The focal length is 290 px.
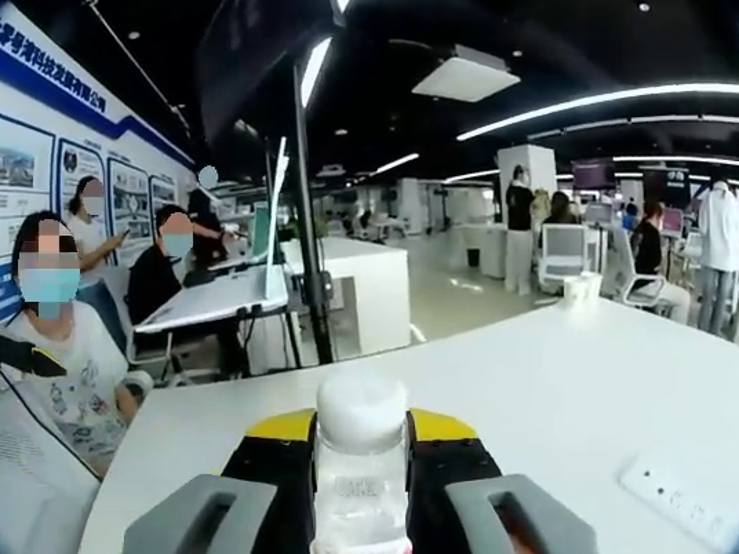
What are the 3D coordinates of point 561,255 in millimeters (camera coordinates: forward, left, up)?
(2148, -1686, 198)

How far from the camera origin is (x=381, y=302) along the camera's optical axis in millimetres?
1975

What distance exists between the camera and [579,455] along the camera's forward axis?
0.221m

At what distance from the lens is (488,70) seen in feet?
7.286

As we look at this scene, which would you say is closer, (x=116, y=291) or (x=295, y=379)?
(x=295, y=379)

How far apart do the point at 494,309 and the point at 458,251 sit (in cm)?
220.4

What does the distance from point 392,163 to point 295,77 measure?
4.625 metres

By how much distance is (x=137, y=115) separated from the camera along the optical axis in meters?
2.047

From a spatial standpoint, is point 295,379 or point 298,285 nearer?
point 295,379

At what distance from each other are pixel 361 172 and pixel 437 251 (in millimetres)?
1886

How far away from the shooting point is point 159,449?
10.46 inches

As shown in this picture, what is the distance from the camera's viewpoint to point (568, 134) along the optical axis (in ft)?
13.756

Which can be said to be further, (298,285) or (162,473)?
(298,285)

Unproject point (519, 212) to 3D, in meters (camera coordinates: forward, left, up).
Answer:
(3.097, -1.787, 0.772)

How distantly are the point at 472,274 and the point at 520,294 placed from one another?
47.73 inches

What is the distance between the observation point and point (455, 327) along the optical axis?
2.509 meters

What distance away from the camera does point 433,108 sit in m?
3.734
